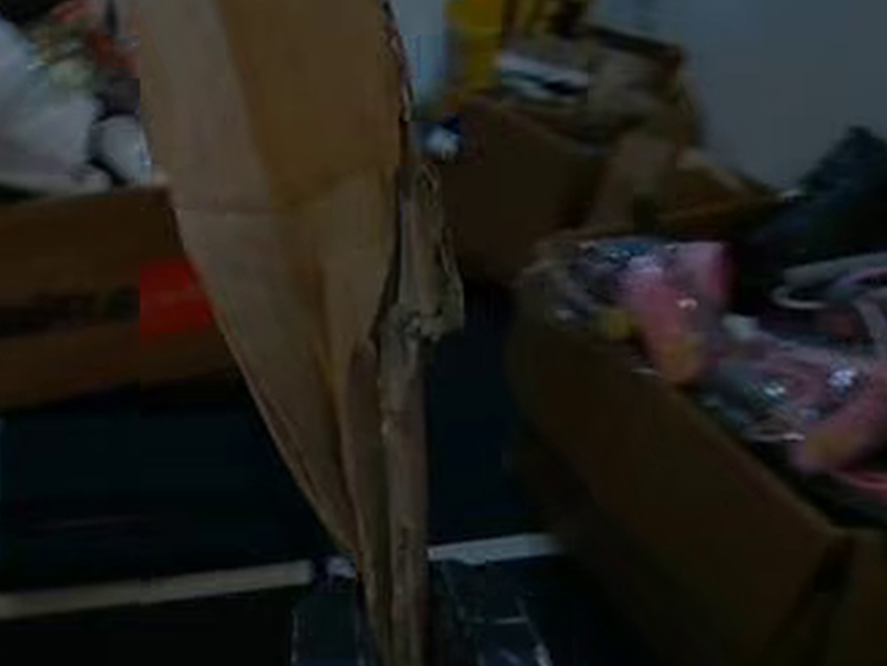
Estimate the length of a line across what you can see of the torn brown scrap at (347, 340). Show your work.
True size ≈ 2.2 cm
Edge pixels: (240, 371), (458, 309)
Size in the image = sqrt((458 - 240)^2 + (371 - 309)^2) = 227 px
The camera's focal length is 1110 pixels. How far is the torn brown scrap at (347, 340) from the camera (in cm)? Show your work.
Depth = focal length * true size / size in the image = 1110 * 2.2 / 227 = 10.8 cm
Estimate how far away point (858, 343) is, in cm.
103.6
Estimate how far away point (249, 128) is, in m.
0.108
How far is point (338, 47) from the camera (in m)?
0.105
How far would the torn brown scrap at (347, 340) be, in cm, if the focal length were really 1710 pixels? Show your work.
Depth = focal length * true size / size in the image = 1710 * 2.2 / 227 = 16.6 cm
